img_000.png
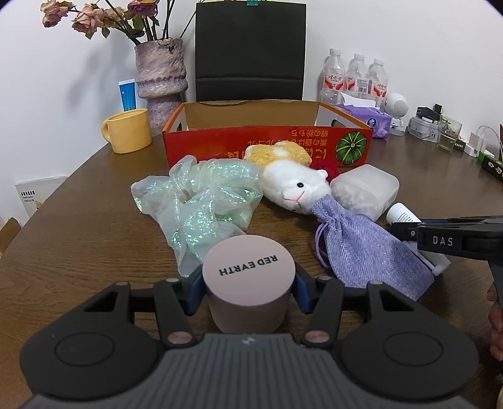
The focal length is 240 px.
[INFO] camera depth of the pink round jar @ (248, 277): 12.3 cm
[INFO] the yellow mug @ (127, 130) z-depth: 41.3 cm
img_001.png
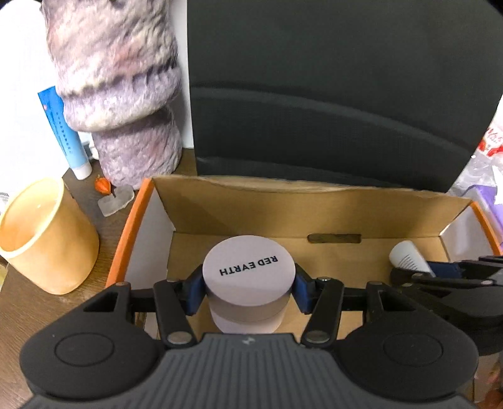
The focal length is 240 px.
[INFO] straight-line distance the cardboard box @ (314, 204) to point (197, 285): 11.4 cm
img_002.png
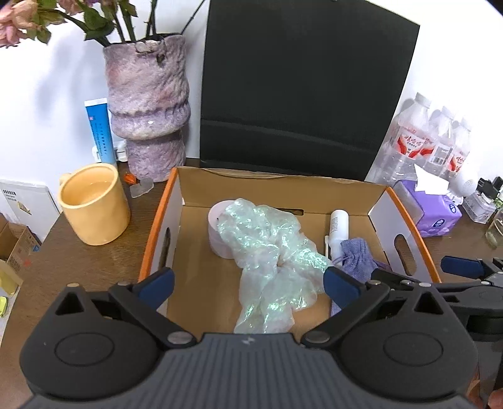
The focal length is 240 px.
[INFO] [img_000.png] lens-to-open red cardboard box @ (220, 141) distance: 31.5 cm
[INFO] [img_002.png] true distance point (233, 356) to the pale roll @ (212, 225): 21.9 cm
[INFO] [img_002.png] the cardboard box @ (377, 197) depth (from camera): 35.1 cm
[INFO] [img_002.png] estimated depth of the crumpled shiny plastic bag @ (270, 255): 23.3 cm
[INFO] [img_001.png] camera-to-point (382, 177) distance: 18.3 cm
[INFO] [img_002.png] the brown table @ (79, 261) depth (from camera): 26.0 cm
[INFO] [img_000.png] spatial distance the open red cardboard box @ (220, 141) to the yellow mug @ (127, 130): 24.0 cm
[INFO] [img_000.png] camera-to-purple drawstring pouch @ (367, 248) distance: 19.2 cm
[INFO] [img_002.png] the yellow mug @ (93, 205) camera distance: 23.9 cm
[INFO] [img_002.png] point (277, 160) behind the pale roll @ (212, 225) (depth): 6.1 cm
